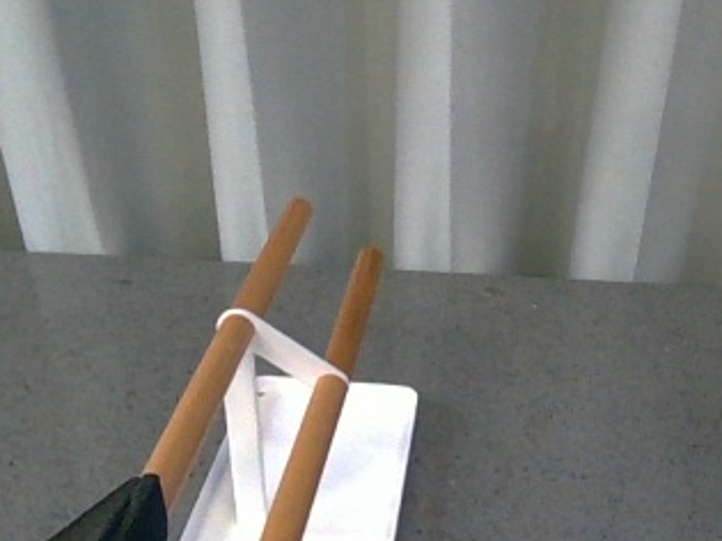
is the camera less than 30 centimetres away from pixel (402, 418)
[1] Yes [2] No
[2] No
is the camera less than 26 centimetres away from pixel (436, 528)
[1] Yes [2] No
[2] No
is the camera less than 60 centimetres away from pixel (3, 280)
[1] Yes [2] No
[2] No
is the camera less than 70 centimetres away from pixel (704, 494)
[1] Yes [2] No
[1] Yes
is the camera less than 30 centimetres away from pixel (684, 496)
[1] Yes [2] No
[2] No
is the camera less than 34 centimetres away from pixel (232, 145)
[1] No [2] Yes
[1] No
